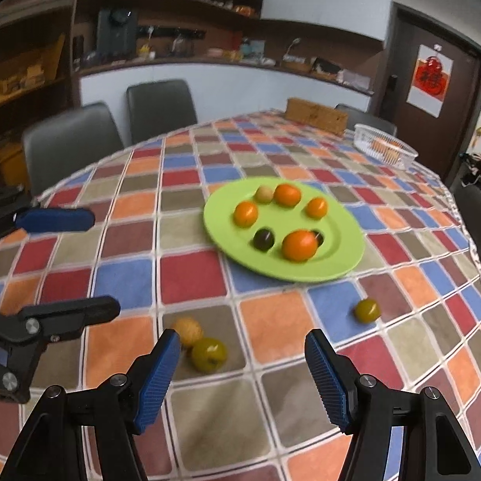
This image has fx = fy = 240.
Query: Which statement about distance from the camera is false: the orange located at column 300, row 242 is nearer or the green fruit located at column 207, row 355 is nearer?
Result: the orange is nearer
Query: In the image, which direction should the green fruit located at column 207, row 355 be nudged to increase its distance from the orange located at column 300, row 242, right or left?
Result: left
